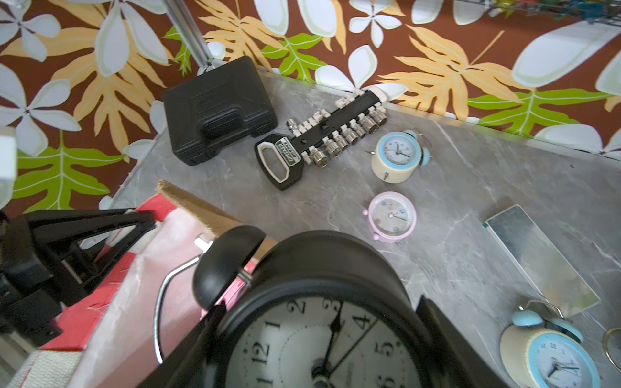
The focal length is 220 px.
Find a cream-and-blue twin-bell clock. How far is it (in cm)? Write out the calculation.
Position in the image: (399, 155)
Endpoints: (382, 136), (411, 174)
Size in the image = sqrt((411 - 382)**2 + (174 - 136)**2) = 48 px
Physical size ~ 8.5 cm
Distance = focal length * physical size / size in the image = 220 * 8.5 / 48 = 39.0 cm
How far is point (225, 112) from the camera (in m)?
0.476
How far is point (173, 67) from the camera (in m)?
0.598
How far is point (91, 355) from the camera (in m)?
0.205
